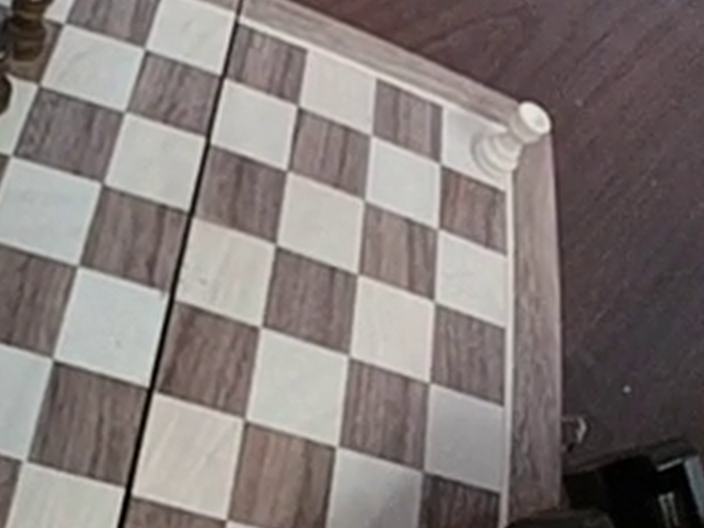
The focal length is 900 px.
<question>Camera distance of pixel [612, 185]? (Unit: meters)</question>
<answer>Approximately 0.427 metres</answer>
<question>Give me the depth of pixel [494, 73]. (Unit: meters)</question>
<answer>Approximately 0.426 metres</answer>
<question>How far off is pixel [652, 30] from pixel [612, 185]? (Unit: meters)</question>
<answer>Approximately 0.155 metres</answer>
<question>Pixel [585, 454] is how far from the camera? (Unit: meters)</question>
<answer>Approximately 0.339 metres</answer>
